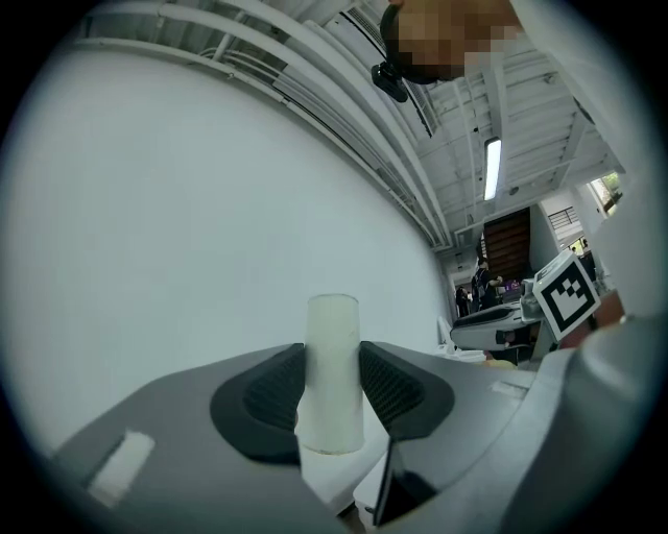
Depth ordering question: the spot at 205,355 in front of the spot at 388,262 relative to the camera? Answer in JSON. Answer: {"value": true}
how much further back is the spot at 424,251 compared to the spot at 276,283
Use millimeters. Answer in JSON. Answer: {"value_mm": 1840}
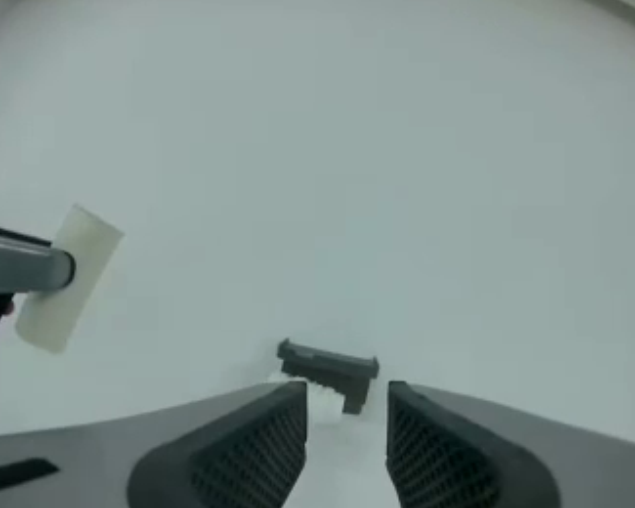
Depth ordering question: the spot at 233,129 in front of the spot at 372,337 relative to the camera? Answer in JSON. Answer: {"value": false}
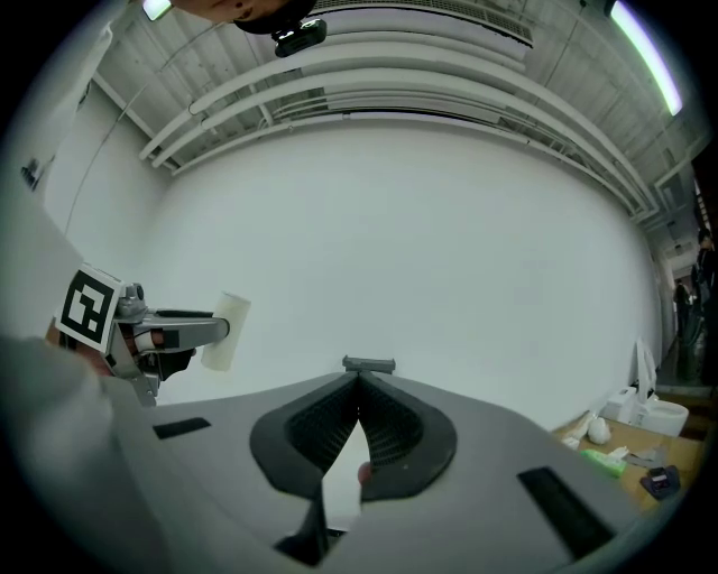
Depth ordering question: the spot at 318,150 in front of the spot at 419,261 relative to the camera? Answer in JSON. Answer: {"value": false}
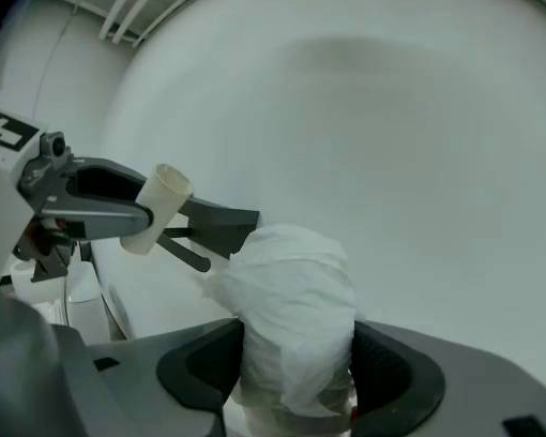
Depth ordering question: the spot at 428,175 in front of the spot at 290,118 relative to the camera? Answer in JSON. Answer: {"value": true}
